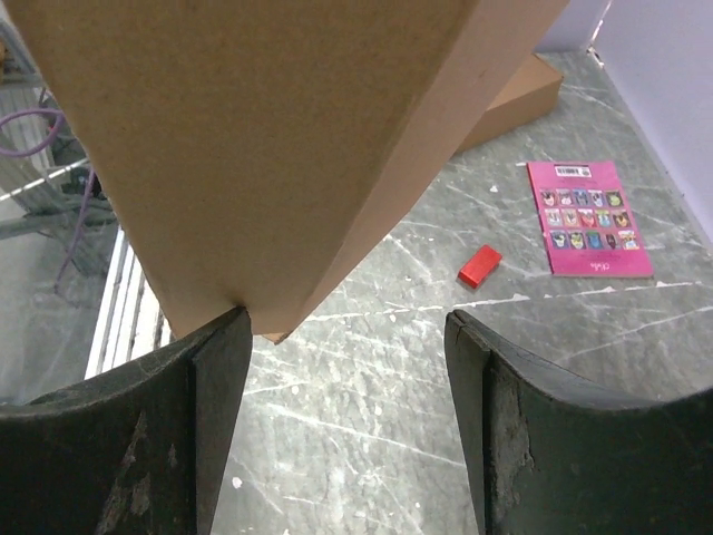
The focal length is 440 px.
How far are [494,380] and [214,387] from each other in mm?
70

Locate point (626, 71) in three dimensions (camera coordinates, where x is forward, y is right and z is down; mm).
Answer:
(765, 462, -340)

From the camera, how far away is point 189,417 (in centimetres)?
9.8

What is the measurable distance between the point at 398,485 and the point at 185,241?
40.5 cm

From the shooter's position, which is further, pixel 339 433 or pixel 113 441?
pixel 339 433

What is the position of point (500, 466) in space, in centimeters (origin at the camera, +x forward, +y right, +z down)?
(9.2, 2.9, 4.3)

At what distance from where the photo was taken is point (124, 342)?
1.662 ft

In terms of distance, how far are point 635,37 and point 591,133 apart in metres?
0.197

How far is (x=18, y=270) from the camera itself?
1.944 ft

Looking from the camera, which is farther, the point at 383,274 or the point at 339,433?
the point at 383,274

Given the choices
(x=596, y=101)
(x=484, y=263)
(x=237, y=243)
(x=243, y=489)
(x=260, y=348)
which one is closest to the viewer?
(x=237, y=243)

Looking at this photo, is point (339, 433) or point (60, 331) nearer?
point (339, 433)

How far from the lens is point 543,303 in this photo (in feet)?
1.802

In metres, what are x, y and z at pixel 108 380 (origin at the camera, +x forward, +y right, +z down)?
(0.081, -0.048, 0.022)

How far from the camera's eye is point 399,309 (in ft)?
1.768

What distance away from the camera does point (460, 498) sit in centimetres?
43.3

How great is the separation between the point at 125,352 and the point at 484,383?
19.88 inches

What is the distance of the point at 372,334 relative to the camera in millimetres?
521

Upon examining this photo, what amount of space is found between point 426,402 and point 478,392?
0.396 meters

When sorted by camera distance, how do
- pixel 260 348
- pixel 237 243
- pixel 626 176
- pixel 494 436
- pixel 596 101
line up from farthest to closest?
pixel 596 101 → pixel 626 176 → pixel 260 348 → pixel 237 243 → pixel 494 436

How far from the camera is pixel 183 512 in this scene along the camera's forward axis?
96 mm

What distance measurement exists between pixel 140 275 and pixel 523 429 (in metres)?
0.568

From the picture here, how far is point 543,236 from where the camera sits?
0.601 m
